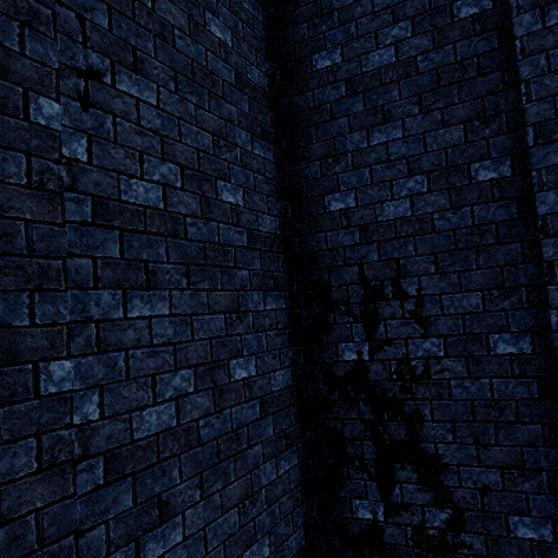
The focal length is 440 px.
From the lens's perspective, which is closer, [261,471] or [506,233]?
[506,233]

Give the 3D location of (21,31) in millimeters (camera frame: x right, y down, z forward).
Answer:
(-1403, -1383, 2703)

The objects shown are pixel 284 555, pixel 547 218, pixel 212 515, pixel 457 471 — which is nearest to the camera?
pixel 547 218

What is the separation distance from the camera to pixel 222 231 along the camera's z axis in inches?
154

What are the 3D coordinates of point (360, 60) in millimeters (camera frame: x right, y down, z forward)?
(860, -2253, 4469)

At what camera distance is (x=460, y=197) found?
387cm

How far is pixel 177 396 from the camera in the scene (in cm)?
331

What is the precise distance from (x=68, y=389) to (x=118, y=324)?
0.48 metres

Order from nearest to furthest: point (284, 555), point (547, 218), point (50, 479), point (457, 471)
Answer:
point (50, 479) → point (547, 218) → point (457, 471) → point (284, 555)

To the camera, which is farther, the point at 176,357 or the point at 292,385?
the point at 292,385

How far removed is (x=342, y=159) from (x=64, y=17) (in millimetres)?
2575

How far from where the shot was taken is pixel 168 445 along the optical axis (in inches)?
126

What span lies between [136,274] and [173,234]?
471 millimetres

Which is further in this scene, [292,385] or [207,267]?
[292,385]

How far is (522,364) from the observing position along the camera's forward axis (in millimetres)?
3543

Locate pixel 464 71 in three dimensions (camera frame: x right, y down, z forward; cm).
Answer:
(173, -193, 388)

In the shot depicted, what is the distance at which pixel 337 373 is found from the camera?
4.52 meters

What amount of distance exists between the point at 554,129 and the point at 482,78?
93cm

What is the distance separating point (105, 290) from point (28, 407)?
2.53 feet

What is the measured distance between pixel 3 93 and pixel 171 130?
46.2 inches

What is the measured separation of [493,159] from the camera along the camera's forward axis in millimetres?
3718

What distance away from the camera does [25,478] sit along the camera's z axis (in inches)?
96.3

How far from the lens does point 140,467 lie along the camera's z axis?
2993 mm
